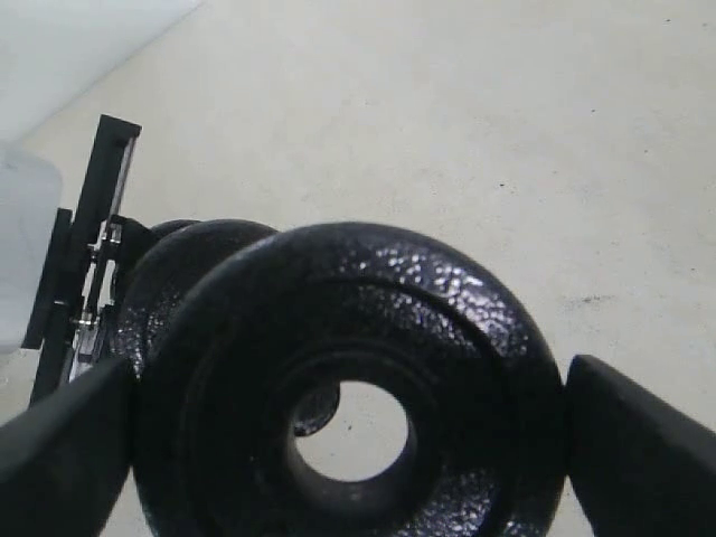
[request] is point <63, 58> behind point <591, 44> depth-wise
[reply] Yes
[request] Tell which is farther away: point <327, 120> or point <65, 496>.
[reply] Point <327, 120>
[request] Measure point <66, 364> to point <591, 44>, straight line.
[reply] About 421mm
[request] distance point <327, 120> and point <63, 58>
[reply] About 401mm
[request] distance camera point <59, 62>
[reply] About 707mm
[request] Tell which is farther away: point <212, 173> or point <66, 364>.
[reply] Point <212, 173>
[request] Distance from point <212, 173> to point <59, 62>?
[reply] About 311mm
